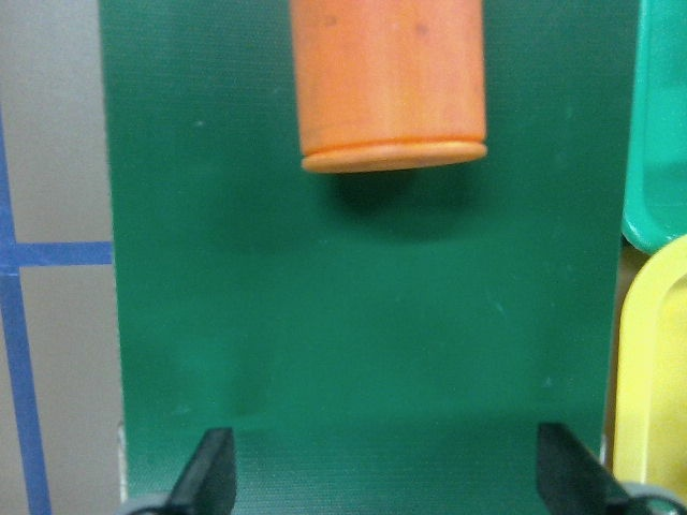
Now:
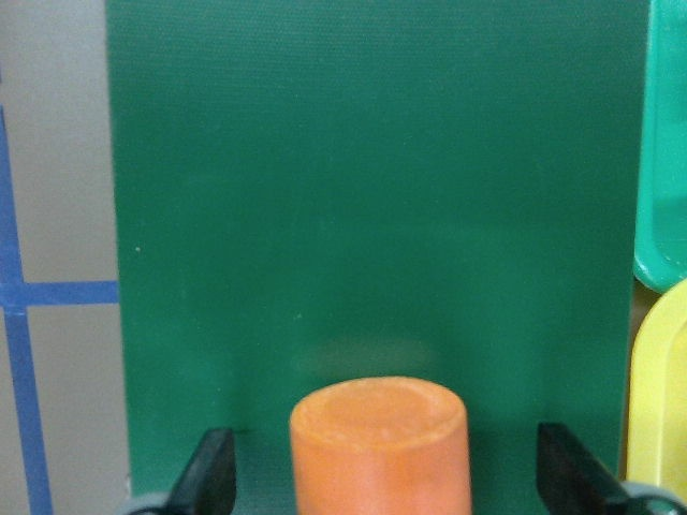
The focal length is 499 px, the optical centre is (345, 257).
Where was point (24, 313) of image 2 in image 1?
[16, 274]
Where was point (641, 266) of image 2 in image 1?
[631, 227]
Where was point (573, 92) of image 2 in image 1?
[567, 43]
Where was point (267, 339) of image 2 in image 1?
[261, 288]
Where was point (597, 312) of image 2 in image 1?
[587, 264]
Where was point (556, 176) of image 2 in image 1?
[548, 127]
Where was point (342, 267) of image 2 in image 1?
[336, 217]
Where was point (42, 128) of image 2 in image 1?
[34, 86]
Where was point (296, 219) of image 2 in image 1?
[290, 168]
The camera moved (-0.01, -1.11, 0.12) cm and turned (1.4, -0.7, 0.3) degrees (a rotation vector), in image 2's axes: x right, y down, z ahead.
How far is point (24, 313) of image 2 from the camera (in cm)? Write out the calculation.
Same point in image 1: (16, 274)
Lens distortion: small
With the camera's turn undone = (16, 274) rotated by (-1.4, 0.7, -0.3) degrees = (24, 288)
Parallax in y = 288 − 313 = -25 px
Pixels from centre = 288 − 257 = 31 px
Depth = (focal length × move down − pixels from centre × move ahead) ÷ parallax = (499 × (-1.11) − 31 × 0.12) ÷ (-25) = (-553.89 − 3.72) ÷ (-25) = -557.61 ÷ (-25) = 22.3 cm
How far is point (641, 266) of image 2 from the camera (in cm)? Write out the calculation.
Same point in image 1: (631, 227)
Lens distortion: small
With the camera's turn undone = (631, 227) rotated by (-1.4, 0.7, -0.3) degrees = (639, 238)
Parallax in y = 238 − 266 = -28 px
Pixels from centre = 238 − 257 = -19 px
Depth = (focal length × move down − pixels from centre × move ahead) ÷ parallax = (499 × (-1.11) − (-19) × 0.12) ÷ (-28) = (-553.89 − (-2.28)) ÷ (-28) = -551.61 ÷ (-28) = 19.7 cm
